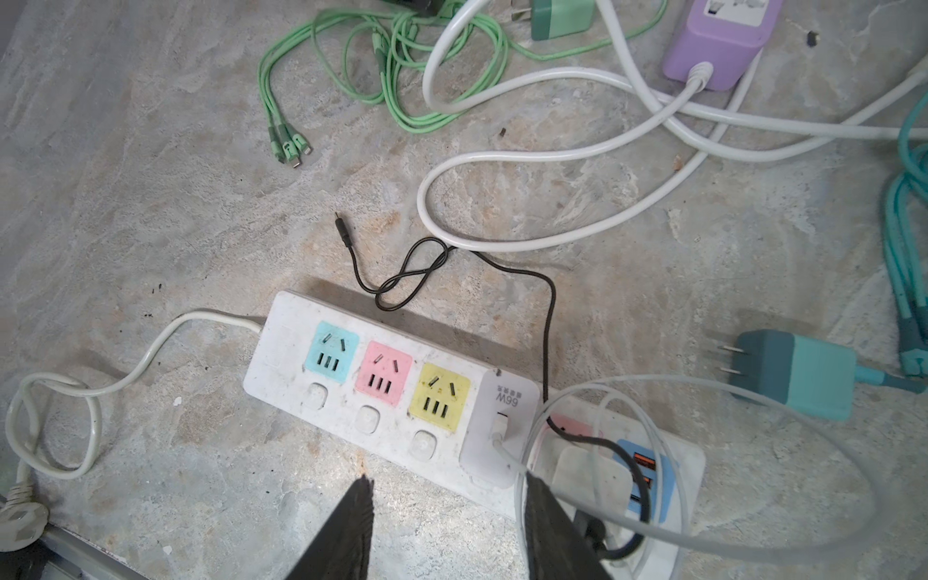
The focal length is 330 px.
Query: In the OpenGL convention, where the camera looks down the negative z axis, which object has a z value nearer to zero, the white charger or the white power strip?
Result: The white charger
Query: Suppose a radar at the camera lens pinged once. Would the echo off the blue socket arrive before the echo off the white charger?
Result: No
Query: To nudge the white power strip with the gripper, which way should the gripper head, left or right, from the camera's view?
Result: Left
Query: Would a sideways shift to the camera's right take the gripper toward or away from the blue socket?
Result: Away from
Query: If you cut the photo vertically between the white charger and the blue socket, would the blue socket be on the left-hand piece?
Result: Yes
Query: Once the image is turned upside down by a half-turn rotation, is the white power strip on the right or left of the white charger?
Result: Right
